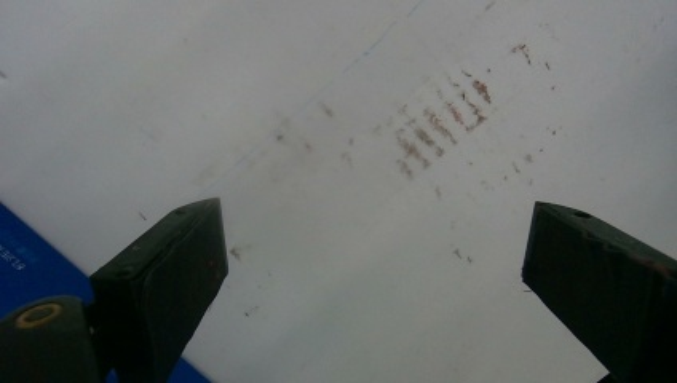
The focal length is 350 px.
depth check: the spot at (575, 265) beyond the box at (31, 264)? Answer yes or no.
Answer:
No.
What is the distance between the box at (31, 264) and the spot at (182, 58), measured point to point?
Answer:
Approximately 14.0 cm.
Which is at a greater distance from the camera, the spot at (345, 296) or the spot at (607, 283)?
Answer:
The spot at (345, 296).
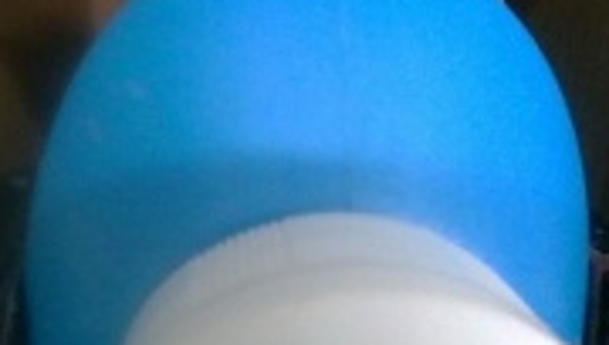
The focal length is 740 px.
What is the distance between the spot at (431, 28) and the blue bottle at (309, 180), measured point to point?
Answer:
Approximately 2.1 cm.
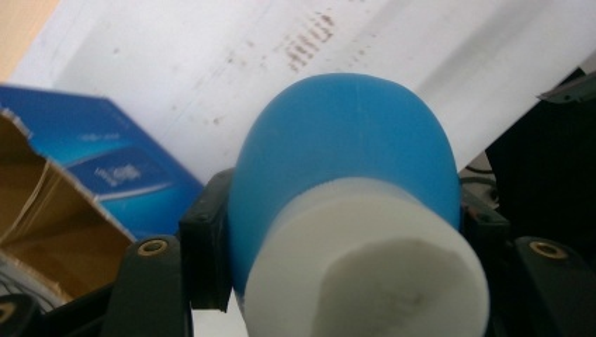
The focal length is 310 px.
What is the distance between the spot at (316, 40) and the spot at (544, 27), measured point to point?
Answer:
Approximately 25.1 cm.
